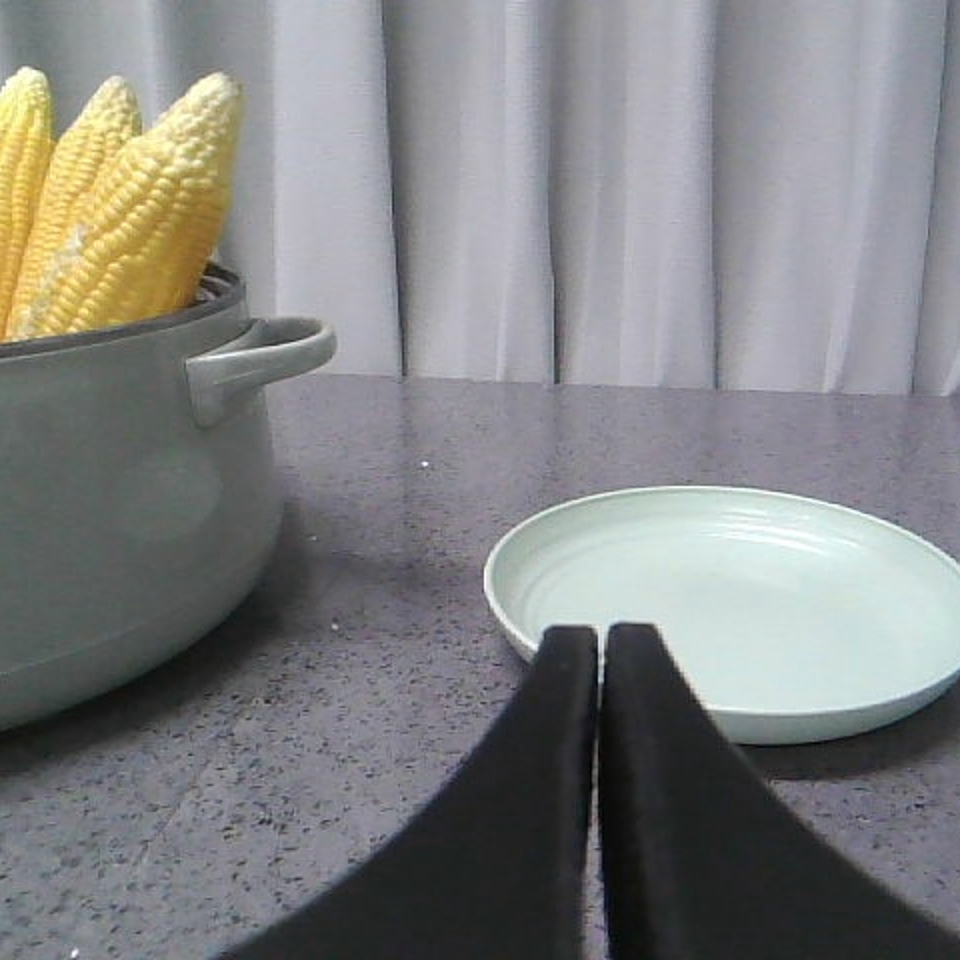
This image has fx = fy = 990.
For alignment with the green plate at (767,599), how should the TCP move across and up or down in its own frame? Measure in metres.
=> It's 0.07 metres to the right and 0.14 metres down in the gripper's frame.
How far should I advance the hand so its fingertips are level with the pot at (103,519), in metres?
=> Around 0.19 metres forward.
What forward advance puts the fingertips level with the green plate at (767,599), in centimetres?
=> That'd be 28 centimetres.
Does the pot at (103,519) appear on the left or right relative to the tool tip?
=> It's left for the pot at (103,519).
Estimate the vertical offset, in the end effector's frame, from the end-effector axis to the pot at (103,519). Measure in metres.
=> The up/down move of the end effector in its own frame that lines it up with the pot at (103,519) is 0.06 metres down.
